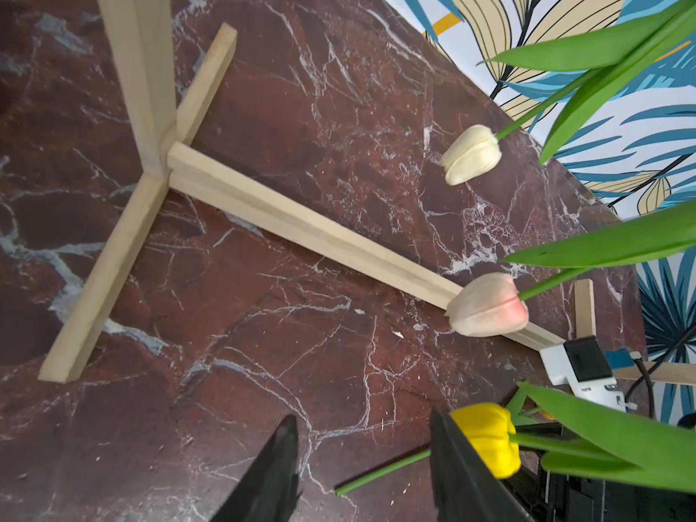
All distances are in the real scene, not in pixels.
Q1. How far do you reckon point (557, 159) is from point (564, 323)? Roughly is fine. Reply in plain English.
A1. They're about 35 centimeters apart.

Q2. Work out how far point (133, 487) is from the camera's viewpoint. Roughly is fine. Reply in plain English.
A2. Depth: 19 centimeters.

Q3. What's the as-the-crow-flies distance from point (379, 143) to point (277, 344)? Roughly is fine. Reply in plain English.
A3. Somewhere around 24 centimeters.

Q4. Roughly how far is point (133, 487) from point (237, 282) in the actual scene? Roughly is fine. Reply in plain English.
A4. Approximately 13 centimeters.

Q5. In this picture, how far from the camera is point (237, 282)? Roughly is fine. Reply in plain English.
A5. Roughly 24 centimeters.

